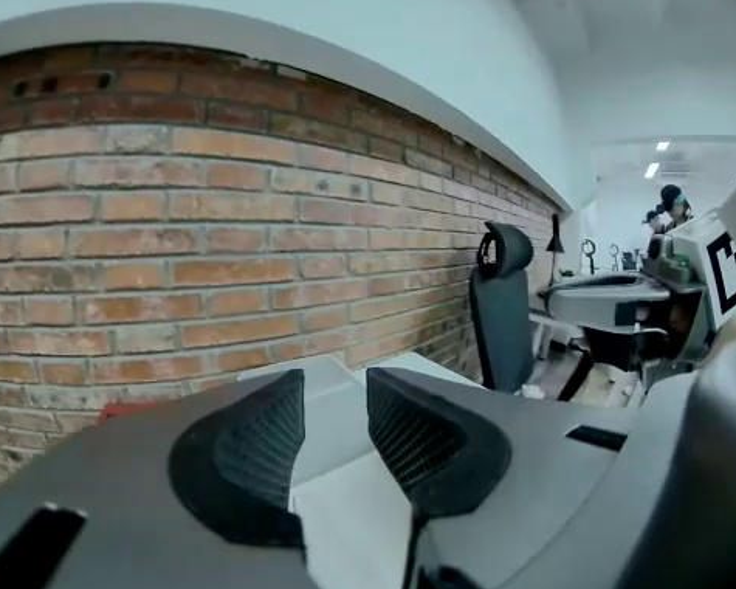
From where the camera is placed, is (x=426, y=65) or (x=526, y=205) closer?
(x=426, y=65)

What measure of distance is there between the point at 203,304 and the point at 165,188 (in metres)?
0.212

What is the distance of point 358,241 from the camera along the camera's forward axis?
527 mm

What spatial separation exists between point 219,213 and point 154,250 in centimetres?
12.8

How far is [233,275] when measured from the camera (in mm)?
374

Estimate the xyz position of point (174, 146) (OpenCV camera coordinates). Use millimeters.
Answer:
(-315, -237, 255)

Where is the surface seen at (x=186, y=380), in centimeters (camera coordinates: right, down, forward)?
(-32.9, 17.5, 35.6)

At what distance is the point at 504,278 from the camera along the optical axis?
74.7cm

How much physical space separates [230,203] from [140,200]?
0.506 ft

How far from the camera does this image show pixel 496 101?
58.3 cm

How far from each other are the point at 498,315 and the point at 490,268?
14.1 centimetres

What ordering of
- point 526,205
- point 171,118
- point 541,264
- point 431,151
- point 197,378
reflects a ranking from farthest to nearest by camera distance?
point 541,264 → point 526,205 → point 431,151 → point 197,378 → point 171,118

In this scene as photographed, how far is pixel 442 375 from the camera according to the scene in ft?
1.937

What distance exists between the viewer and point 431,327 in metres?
0.774

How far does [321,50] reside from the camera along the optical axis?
0.262 m

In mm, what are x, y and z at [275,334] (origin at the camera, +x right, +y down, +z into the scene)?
(-184, 84, 449)

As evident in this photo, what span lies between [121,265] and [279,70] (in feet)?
1.565

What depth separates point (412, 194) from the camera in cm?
60.8

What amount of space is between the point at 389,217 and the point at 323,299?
0.266 metres

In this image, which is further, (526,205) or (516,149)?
(526,205)

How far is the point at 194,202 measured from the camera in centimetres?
30.3

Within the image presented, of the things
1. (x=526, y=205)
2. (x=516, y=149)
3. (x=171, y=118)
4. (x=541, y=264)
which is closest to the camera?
(x=171, y=118)

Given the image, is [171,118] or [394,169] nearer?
[171,118]
